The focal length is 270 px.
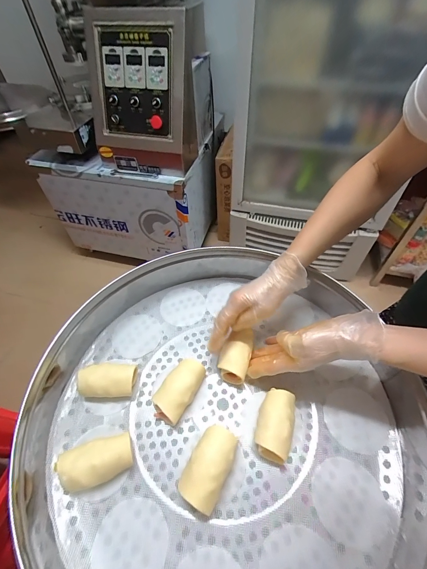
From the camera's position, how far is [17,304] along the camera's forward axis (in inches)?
55.03

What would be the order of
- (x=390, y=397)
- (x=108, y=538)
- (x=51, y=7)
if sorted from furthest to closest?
(x=51, y=7)
(x=390, y=397)
(x=108, y=538)

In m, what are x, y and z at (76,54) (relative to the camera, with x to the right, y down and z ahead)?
(-0.502, -0.848, 0.994)

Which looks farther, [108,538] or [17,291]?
[17,291]

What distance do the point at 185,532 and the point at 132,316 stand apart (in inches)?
12.95

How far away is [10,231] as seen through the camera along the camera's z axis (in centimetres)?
157.6

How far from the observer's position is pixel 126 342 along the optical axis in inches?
19.08

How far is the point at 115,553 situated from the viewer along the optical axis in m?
0.32

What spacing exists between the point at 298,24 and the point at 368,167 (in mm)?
760

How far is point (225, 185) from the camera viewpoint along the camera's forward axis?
51.47 inches

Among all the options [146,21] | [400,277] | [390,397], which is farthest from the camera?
[400,277]

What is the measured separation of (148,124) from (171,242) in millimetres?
474

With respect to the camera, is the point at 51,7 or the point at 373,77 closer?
the point at 373,77

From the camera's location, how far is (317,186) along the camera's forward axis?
116.4 centimetres

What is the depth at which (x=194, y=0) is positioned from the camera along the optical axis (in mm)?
971

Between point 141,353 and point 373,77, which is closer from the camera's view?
point 141,353

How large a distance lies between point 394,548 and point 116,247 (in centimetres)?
135.8

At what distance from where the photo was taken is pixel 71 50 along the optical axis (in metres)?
0.96

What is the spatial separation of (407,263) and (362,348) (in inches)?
46.26

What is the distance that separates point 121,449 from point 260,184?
1099 mm

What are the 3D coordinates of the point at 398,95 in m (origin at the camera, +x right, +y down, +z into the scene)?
(0.562, -0.577, 0.821)

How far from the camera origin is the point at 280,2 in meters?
0.77

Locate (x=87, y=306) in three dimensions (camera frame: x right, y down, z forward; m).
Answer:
(-0.201, 0.035, 0.432)
